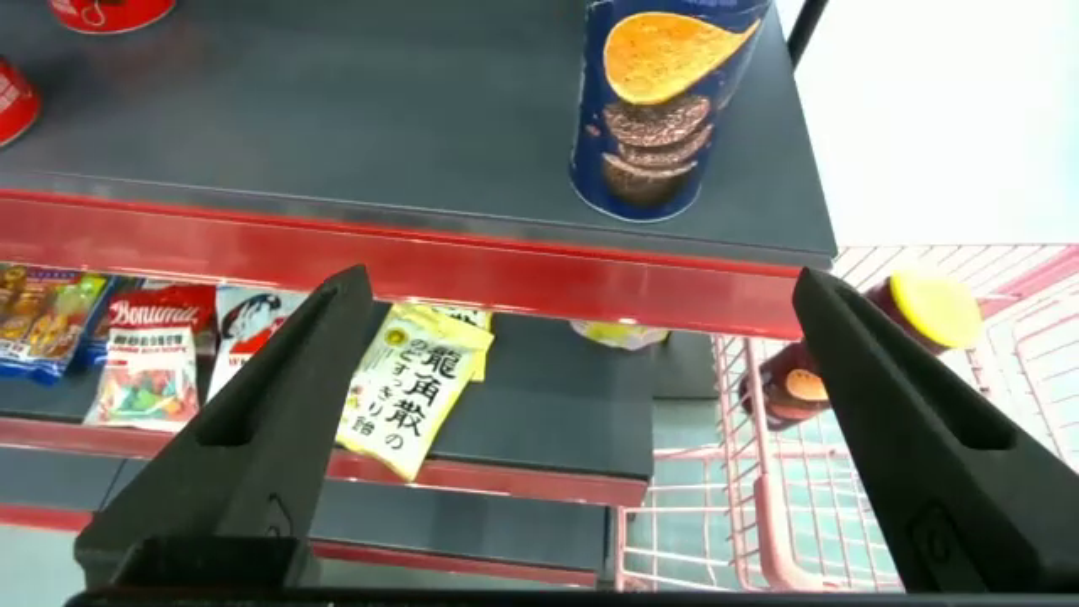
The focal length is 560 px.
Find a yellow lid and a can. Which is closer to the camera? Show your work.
Yellow lid: pixel (934, 300), depth ≈ 38.6 cm
Can: pixel (668, 48), depth ≈ 18.5 cm
Depths: 18.5 < 38.6
Answer: can
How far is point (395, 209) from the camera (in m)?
0.26
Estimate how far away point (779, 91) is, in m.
0.31
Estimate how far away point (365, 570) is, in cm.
97.7
